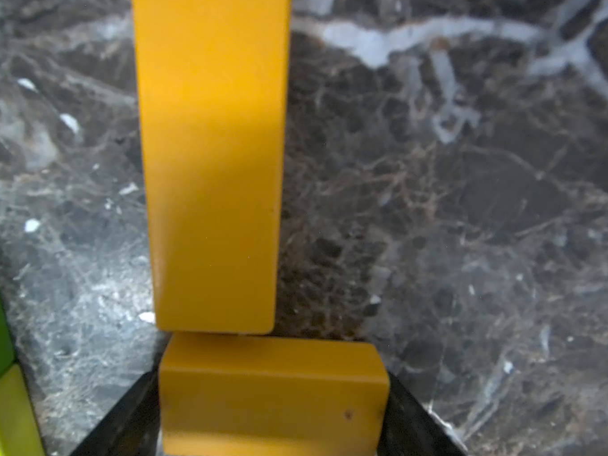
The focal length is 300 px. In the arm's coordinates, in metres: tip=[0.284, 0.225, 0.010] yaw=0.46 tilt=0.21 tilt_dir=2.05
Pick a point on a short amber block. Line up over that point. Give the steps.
Short amber block: pixel (271, 419)
Going straight down, the gripper lands at: (266, 380)
Offset right in the picture ~ 0.002 m
Offset up in the picture ~ 0.004 m
Picture right, in the arm's axes = (cos(yaw), sin(yaw)) = (cos(0.46), sin(0.46)) = (0.896, 0.444)
Picture up, in the arm's axes = (-sin(yaw), cos(yaw)) = (-0.444, 0.896)
Move = offset right * picture right + offset up * picture up = 0.002 * (0.896, 0.444) + 0.004 * (-0.444, 0.896) = (0.000, 0.004) m
New position = tip + move = (0.284, 0.225) + (0.000, 0.004) = (0.284, 0.229) m
Distance to move = sqrt(0.000**2 + 0.004**2) = 0.004 m
Lined up before moving (within 0.02 m)? 0.004 < 0.02, so yes
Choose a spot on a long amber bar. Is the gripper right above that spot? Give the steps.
Long amber bar: pixel (210, 145)
Going straight down, the gripper lands at: (266, 380)
Offset right in the picture ~ -0.011 m
Offset up in the picture ~ 0.069 m
Picture right, in the arm's axes = (cos(yaw), sin(yaw)) = (cos(0.46), sin(0.46)) = (0.896, 0.444)
Picture up, in the arm's axes = (-sin(yaw), cos(yaw)) = (-0.444, 0.896)
Move = offset right * picture right + offset up * picture up = -0.011 * (0.896, 0.444) + 0.069 * (-0.444, 0.896) = (-0.040, 0.057) m
New position = tip + move = (0.284, 0.225) + (-0.040, 0.057) = (0.244, 0.282) m
Distance to move = sqrt((-0.040)**2 + 0.057**2) = 0.070 m
Lined up (within 0.02 m)? 0.070 >= 0.02, so no
